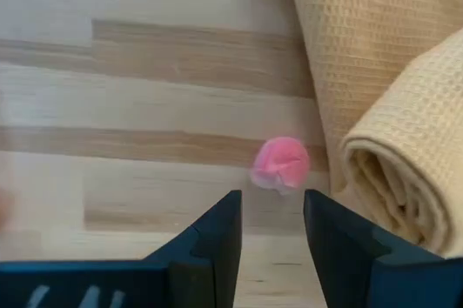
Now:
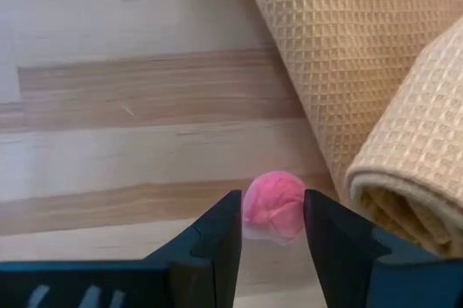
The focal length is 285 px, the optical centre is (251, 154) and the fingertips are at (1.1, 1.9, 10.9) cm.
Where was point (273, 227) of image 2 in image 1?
[279, 177]
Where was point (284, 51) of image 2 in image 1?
[309, 43]
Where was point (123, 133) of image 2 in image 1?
[168, 87]
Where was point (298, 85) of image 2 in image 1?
[315, 72]
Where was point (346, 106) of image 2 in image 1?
[349, 94]
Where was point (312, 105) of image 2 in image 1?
[323, 89]
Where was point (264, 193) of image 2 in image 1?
[274, 152]
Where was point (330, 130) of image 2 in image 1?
[332, 111]
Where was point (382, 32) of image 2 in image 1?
[386, 41]
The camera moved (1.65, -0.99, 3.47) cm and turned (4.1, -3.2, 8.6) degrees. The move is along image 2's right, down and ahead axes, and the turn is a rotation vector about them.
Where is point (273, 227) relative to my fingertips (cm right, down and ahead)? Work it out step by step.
In image 1: (279, 177)
Lens distortion: small
With the camera's turn undone = (279, 177) rotated by (-4.1, 3.2, -8.6) degrees = (300, 192)
Shift in y = 192 − 227 = -35 px
Pixels from centre = 192 − 154 = 38 px
Depth = (focal length × move down − pixels from centre × move ahead) / shift = (285 × (-0.99) − 38 × 3.47) / (-35) = (-282.15 − 131.86) / (-35) = -414.01 / (-35) = 11.8 cm
Right of the camera = (x − centre x) × depth / focal length = (273 − 251) × 11.8 / 285 = 0.9 cm
Down from the camera = (y − centre y) × depth / focal length = (227 − 154) × 11.8 / 285 = 3.0 cm
From the fingertips = (right, down, depth) − fingertips = (0.9, 3.0, 11.8) − (1.1, 1.9, 10.9) = (-0.2, 1.1, 0.9) cm
Between the fingers? maybe
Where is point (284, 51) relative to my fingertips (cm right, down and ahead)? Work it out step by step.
In image 1: (309, 43)
Lens distortion: small
With the camera's turn undone = (309, 43) rotated by (-4.1, 3.2, -8.6) degrees = (308, 56)
Shift in x = 308 − 284 = 24 px
Pixels from centre = 308 − 251 = 57 px
Depth = (focal length × move right − pixels from centre × move ahead) / shift = (285 × 1.65 − 57 × 3.47) / 24 = (470.25 − 197.79) / 24 = 272.46 / 24 = 11.4 cm
Right of the camera = (x − centre x) × depth / focal length = (284 − 251) × 11.4 / 285 = 1.3 cm
Down from the camera = (y − centre y) × depth / focal length = (51 − 154) × 11.4 / 285 = -4.1 cm
From the fingertips = (right, down, depth) − fingertips = (1.3, -4.1, 11.4) − (1.1, 1.9, 10.9) = (0.2, -6.0, 0.5) cm
Between the fingers? no
